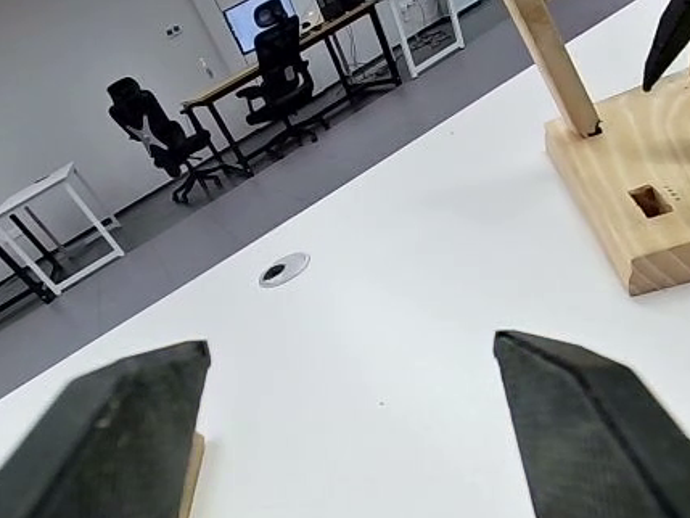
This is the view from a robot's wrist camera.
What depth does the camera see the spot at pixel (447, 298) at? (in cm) 33.8 centimeters.
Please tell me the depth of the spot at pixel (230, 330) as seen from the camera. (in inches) 16.6 inches.
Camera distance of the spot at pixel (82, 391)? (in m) 0.066 meters.
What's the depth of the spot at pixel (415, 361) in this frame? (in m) 0.293 meters.
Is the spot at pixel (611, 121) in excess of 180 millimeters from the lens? Yes.
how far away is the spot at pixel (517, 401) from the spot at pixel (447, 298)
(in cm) 25.4 centimeters.
